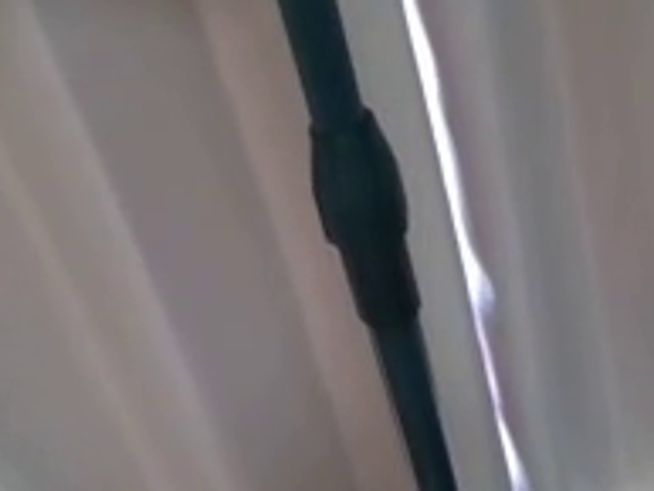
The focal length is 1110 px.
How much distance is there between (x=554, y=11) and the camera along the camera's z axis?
76.7cm

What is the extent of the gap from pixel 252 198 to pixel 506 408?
31.1cm

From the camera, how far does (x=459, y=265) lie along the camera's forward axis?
0.84 m

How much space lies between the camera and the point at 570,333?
3.036 ft

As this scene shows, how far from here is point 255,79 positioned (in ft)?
2.42

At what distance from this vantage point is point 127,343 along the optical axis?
79.7 centimetres

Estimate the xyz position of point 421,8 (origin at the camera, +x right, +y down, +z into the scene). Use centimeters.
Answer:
(5.7, -15.0, 71.6)

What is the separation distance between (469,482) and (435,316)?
0.19m

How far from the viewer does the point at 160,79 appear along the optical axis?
705 millimetres

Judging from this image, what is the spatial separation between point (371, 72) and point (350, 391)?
296mm

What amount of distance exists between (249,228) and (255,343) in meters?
0.10

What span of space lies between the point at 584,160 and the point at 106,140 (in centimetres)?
36.3

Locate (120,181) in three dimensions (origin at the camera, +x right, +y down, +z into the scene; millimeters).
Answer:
(-137, -41, 715)

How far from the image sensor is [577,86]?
0.81m

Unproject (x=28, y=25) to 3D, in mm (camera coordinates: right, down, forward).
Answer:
(-175, -127, 641)

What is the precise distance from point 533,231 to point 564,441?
23.9cm

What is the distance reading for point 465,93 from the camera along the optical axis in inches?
29.88

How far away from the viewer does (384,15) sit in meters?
0.71
